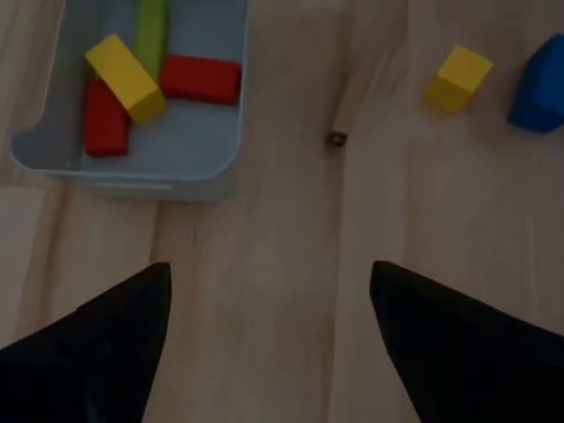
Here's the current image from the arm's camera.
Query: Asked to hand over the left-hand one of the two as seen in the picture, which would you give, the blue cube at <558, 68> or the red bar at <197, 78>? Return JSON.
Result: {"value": "the red bar"}
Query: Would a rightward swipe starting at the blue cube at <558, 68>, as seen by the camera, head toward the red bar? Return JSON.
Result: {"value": "no"}
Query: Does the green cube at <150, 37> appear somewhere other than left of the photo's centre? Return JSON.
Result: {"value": "no"}
